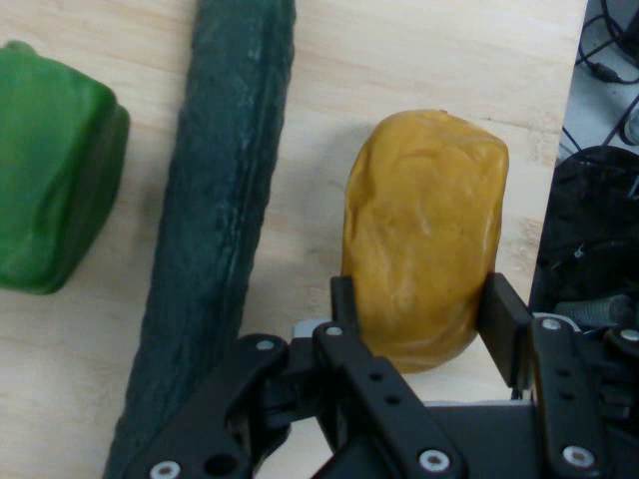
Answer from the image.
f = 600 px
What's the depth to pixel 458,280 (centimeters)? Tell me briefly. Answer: Relative to the camera, pixel 458,280 sits at a depth of 19.1 cm.
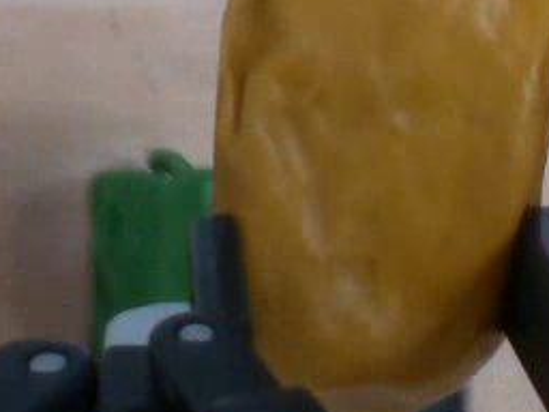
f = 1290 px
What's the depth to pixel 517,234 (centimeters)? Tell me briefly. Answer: Relative to the camera, pixel 517,234 sits at a depth of 19.7 cm.
